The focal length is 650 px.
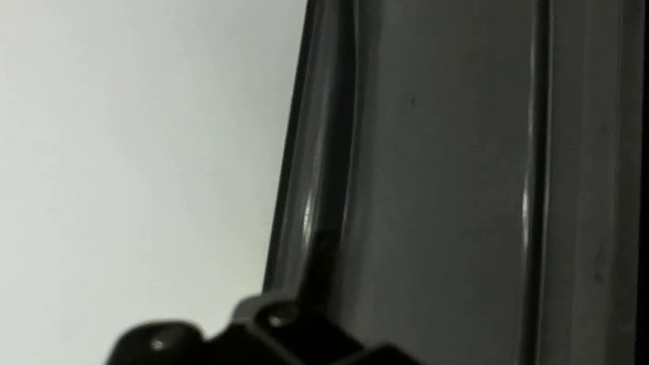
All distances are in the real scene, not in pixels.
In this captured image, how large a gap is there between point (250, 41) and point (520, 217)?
553 millimetres

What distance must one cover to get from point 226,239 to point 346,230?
24.5cm

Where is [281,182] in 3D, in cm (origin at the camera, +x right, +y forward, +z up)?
(-4.0, 62.3, 0.0)

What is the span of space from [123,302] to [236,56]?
0.988ft

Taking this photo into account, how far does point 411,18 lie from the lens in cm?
46.6

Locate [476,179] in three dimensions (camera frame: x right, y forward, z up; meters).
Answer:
(0.080, 0.337, 0.002)

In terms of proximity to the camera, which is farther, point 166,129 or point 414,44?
point 166,129

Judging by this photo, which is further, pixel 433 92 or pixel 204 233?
pixel 204 233

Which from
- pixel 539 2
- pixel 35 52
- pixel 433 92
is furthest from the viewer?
pixel 35 52

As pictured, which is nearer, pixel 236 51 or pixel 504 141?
pixel 504 141

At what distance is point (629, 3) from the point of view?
25.0cm

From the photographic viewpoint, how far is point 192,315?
0.724 m

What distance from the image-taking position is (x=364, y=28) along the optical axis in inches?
23.11

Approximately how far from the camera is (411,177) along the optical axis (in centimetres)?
41.5

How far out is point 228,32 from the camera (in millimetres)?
775

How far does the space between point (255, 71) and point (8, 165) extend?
0.277 metres

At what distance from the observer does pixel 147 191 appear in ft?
2.382

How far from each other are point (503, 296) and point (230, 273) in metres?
0.487

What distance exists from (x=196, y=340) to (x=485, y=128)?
0.836 ft

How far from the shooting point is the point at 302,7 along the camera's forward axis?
2.646ft

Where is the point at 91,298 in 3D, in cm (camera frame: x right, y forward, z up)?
(-23.7, 69.6, -12.0)

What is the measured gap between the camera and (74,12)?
730 mm

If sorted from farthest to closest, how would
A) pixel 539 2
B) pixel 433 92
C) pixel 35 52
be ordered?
pixel 35 52, pixel 433 92, pixel 539 2
